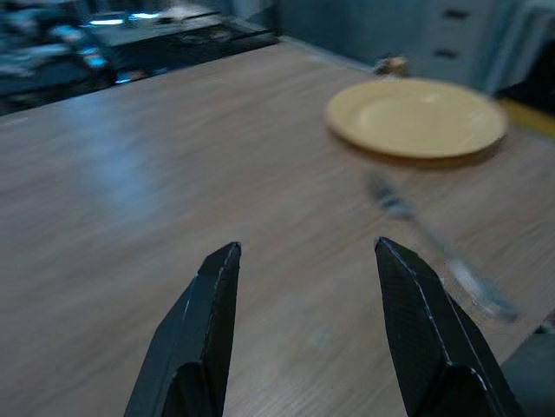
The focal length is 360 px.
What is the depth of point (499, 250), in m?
0.280
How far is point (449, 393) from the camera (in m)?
0.069
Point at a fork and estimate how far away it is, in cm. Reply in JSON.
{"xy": [486, 295], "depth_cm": 25.0}
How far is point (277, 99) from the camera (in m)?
0.526
